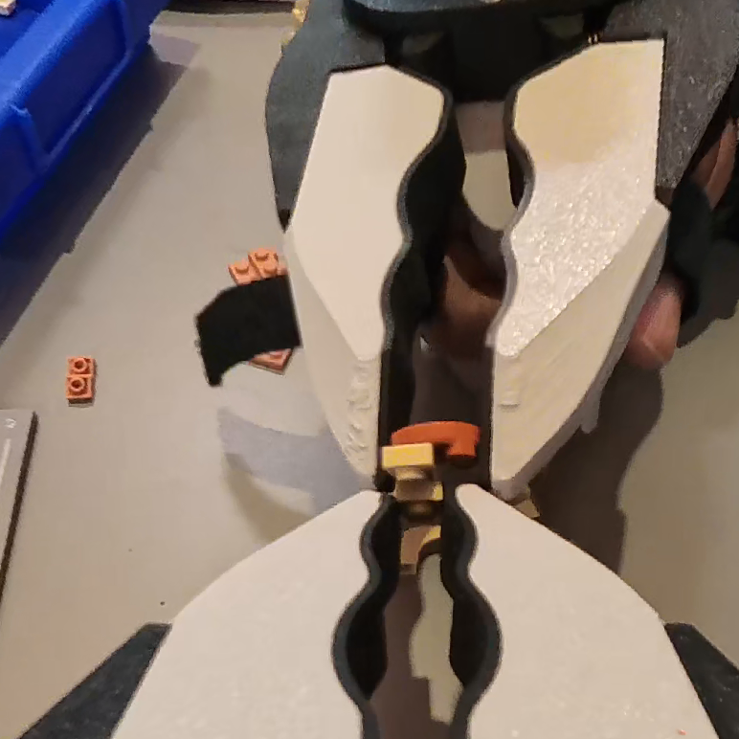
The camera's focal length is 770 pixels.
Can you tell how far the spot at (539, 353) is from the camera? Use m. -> Roughly 0.126 m.
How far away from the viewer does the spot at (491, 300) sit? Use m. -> Roughly 0.208 m from the viewpoint.
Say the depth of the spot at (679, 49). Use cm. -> Somewhere near 15.7 cm.
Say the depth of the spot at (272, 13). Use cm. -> The camera is 42.8 cm from the spot at (272, 13).
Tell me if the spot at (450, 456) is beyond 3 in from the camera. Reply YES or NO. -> YES
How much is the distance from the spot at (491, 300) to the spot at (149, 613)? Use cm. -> Roughly 12.7 cm in a straight line.
